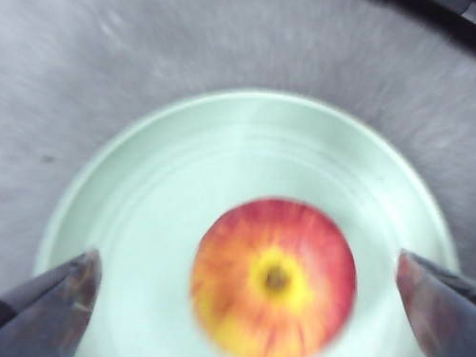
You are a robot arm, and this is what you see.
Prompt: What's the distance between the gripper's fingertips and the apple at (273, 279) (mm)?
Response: Approximately 26 millimeters.

